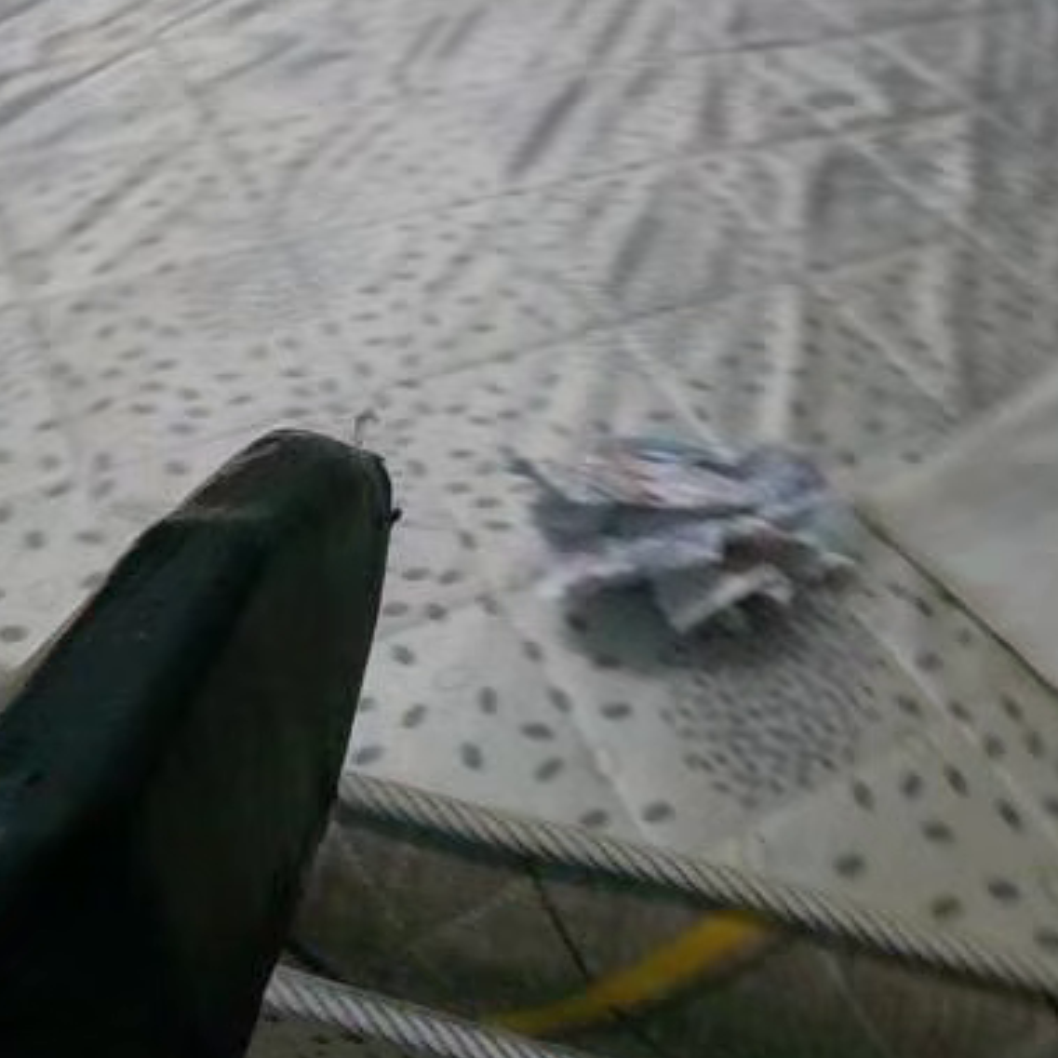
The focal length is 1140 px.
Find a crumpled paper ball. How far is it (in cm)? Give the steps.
Position in the image: (682, 531)
Edge pixels: (547, 557), (834, 497)
Apparent size = sqrt((834 - 547)**2 + (557 - 497)**2) = 293 px
Actual size ~ 9.4 cm
Distance from the camera = focal length * actual size / apparent size = 1140 * 9.4 / 293 = 36.6 cm
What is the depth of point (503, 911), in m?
0.297
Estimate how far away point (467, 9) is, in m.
0.635
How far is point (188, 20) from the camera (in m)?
0.589
